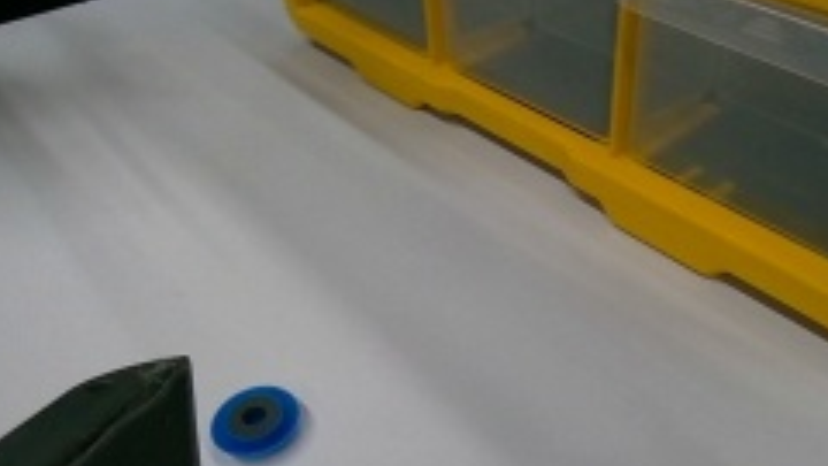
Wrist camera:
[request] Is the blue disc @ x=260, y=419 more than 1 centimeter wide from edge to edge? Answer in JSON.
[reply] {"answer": true}
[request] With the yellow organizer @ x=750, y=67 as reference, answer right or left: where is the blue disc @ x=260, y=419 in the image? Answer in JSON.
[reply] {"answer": "left"}
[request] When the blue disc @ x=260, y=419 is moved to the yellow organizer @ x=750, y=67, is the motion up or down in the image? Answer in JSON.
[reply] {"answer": "up"}
